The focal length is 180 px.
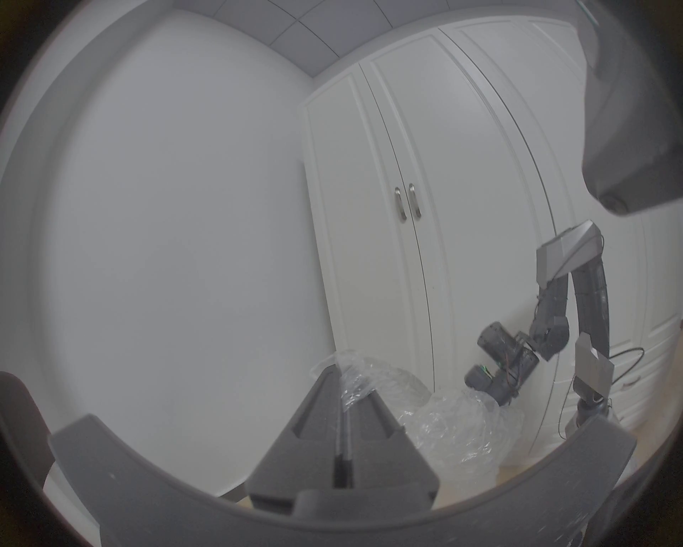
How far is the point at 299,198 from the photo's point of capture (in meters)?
1.001

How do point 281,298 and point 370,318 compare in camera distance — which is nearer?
point 370,318

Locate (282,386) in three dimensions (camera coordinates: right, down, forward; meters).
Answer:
(-0.261, 0.509, 0.730)

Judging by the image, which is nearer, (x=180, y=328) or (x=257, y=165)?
(x=180, y=328)

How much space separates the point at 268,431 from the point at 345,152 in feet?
3.972

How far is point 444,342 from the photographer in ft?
1.615

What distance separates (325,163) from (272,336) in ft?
2.528

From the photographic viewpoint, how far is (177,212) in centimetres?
49.4

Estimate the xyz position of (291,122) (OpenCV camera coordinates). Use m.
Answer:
(-0.338, -1.040, 1.016)

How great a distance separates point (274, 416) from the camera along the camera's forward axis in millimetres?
656

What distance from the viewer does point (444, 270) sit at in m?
0.492

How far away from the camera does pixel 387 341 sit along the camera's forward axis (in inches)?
23.46

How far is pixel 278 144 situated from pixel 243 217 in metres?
0.559

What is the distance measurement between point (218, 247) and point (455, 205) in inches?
31.90

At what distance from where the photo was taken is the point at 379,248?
59.9 centimetres

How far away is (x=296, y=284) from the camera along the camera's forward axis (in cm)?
90.4

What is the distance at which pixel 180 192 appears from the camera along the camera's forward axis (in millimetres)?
501

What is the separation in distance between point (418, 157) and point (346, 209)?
30.8 cm

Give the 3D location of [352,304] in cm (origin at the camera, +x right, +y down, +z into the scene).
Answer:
(4.4, 10.9, 66.5)

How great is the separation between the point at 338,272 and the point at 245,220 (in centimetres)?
46.0

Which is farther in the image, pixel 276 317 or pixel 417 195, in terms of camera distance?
pixel 276 317
